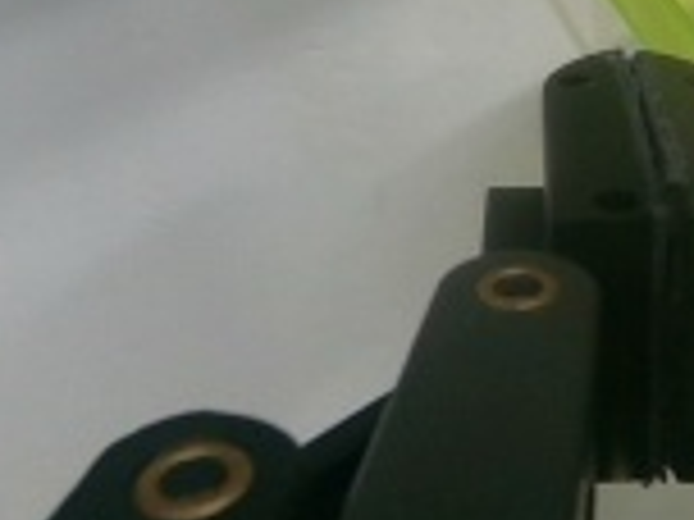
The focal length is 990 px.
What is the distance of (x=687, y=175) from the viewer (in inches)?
3.49

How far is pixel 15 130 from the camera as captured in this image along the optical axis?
6.34 inches

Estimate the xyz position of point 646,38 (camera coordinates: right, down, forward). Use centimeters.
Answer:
(5.0, -3.7, 15.9)

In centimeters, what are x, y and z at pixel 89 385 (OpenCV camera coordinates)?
(-3.3, 1.6, 14.5)

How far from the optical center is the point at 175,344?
14.7 cm

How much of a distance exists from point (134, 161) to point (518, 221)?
0.079 metres

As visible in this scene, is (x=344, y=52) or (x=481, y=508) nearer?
(x=481, y=508)

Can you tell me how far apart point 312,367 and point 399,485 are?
84 millimetres

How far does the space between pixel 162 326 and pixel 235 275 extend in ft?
0.039

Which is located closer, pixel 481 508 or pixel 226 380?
pixel 481 508

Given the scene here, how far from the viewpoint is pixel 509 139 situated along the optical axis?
6.14 inches

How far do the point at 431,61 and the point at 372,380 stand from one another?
0.054 m

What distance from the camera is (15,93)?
163 mm

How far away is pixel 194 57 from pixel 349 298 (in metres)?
0.048

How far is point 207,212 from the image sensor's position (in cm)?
15.4

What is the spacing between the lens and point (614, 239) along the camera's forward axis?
86 millimetres

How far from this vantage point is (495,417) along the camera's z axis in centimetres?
6.5

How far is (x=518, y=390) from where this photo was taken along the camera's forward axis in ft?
0.220

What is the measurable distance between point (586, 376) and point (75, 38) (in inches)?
4.84

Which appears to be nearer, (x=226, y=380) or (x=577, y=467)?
(x=577, y=467)

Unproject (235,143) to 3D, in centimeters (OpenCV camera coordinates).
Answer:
(-1.6, -1.8, 15.8)
